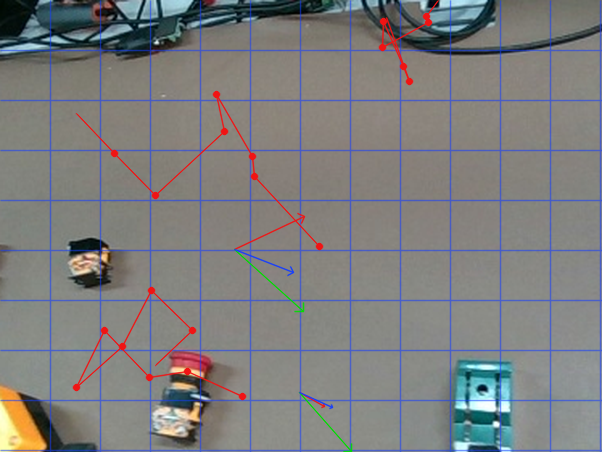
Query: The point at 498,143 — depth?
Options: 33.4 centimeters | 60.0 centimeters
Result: 60.0 centimeters
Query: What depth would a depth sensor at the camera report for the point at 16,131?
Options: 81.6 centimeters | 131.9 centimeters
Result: 81.6 centimeters
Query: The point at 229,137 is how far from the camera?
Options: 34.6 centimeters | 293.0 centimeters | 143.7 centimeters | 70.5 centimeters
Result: 70.5 centimeters
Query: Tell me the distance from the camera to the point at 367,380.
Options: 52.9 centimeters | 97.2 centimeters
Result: 52.9 centimeters
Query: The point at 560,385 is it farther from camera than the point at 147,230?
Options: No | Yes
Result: No
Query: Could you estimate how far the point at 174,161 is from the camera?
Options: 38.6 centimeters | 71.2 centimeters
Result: 71.2 centimeters
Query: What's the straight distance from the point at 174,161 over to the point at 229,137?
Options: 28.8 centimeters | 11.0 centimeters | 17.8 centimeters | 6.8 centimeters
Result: 6.8 centimeters
